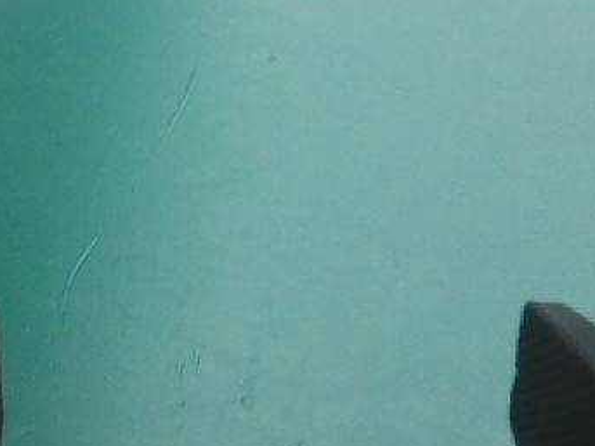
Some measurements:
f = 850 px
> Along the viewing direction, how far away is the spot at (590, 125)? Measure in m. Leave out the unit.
0.35
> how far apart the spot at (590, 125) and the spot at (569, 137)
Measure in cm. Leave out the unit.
1
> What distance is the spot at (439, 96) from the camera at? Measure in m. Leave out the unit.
0.35
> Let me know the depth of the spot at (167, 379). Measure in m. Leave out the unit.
0.30
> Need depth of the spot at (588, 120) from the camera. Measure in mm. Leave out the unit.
352
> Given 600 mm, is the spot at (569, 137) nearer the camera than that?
yes
